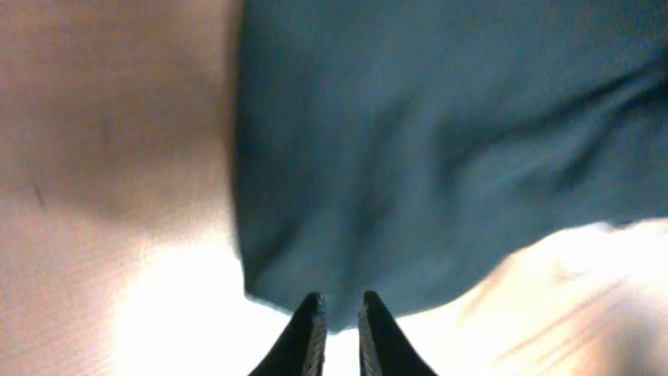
Query: Does the black garment near (453,131) lie left or right of the jaws?
1. right
2. left
Result: 1
Query: In the tool frame, what's the up-or-down component of the offset to the black garment near (453,131) from the tool axis?
Result: 1.4 centimeters up.
Query: Where along the depth axis is the black garment near (453,131), counting from the camera?
1. 33.5 centimeters
2. 20.1 centimeters
Result: 2
